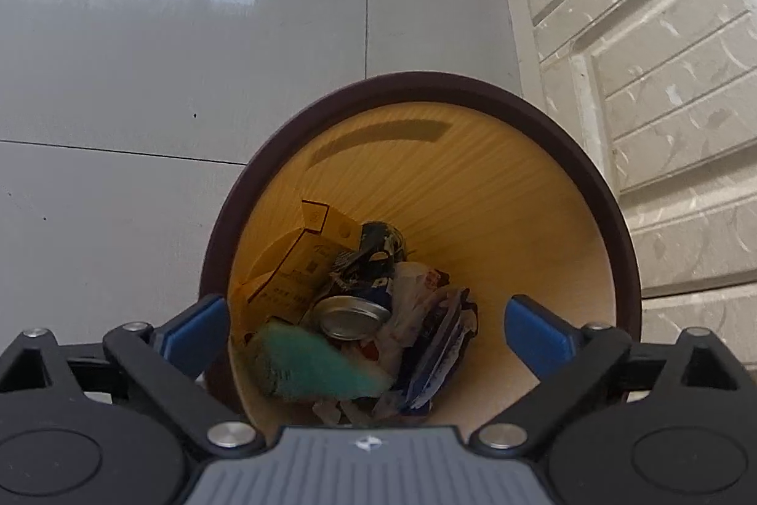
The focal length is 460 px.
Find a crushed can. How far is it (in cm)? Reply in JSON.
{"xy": [352, 313], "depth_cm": 33.7}
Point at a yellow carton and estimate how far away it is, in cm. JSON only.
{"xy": [294, 268], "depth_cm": 33.8}
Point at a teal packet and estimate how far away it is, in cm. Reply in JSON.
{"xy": [312, 367], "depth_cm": 29.9}
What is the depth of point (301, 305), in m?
0.354
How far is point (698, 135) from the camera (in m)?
0.299
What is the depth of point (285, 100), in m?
0.485
